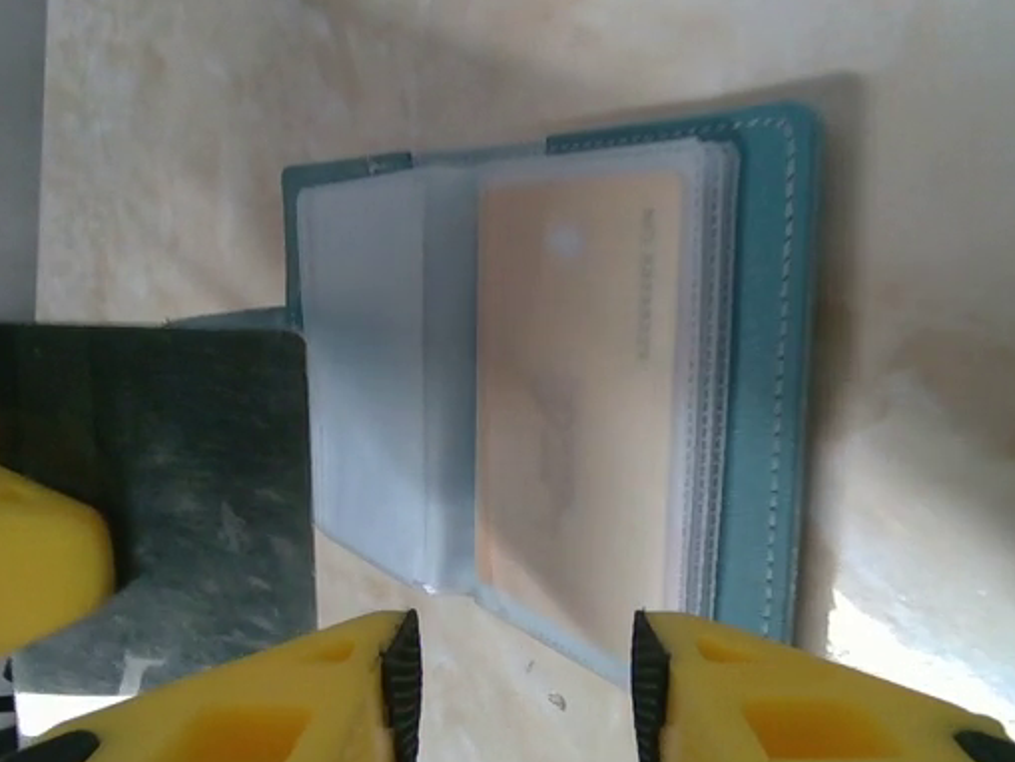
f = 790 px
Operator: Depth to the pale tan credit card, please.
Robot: about 0.141 meters
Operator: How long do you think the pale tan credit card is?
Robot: about 0.087 meters
